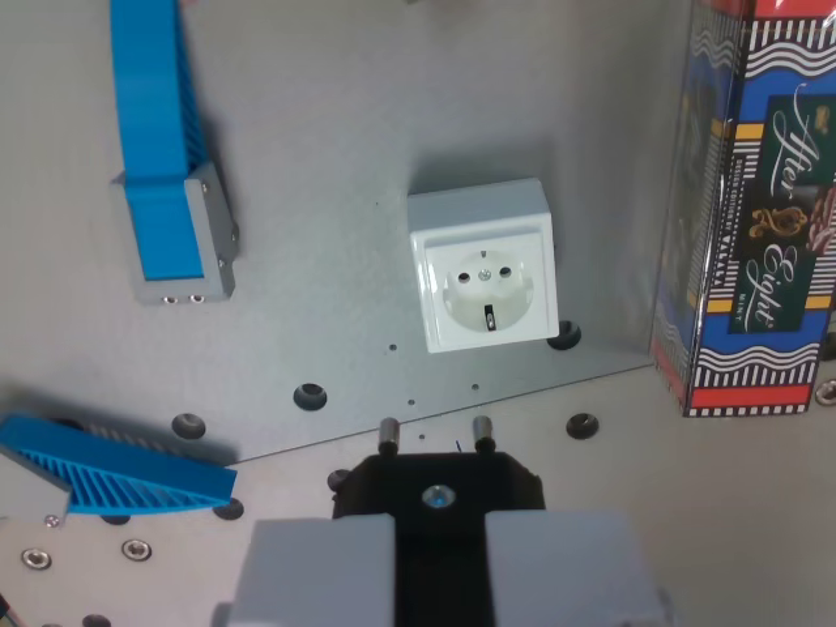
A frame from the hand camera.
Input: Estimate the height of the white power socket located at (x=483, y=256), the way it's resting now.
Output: Its top is 0.049 m up.
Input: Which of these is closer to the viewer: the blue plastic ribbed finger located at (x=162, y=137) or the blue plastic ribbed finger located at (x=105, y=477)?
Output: The blue plastic ribbed finger located at (x=162, y=137) is the nearer one.
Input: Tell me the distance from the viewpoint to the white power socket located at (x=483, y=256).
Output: It's roughly 0.341 m from the lens.
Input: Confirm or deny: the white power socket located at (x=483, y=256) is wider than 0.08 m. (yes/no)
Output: No.
